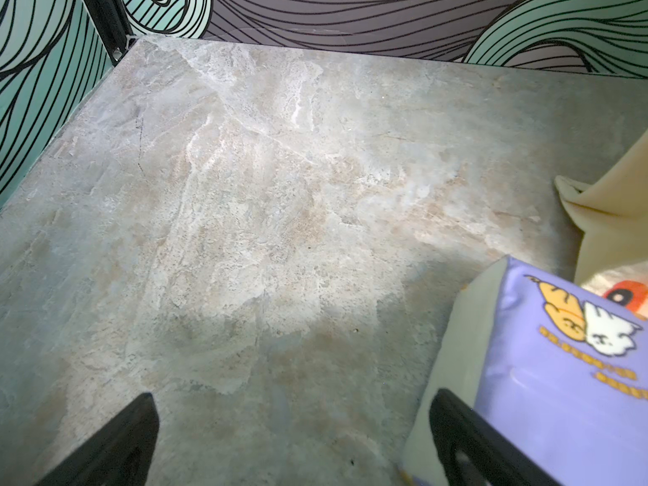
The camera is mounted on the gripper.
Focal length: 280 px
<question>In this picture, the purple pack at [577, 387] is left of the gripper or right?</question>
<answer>Right.</answer>
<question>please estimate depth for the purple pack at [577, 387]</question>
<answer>Approximately 3.8 inches.</answer>
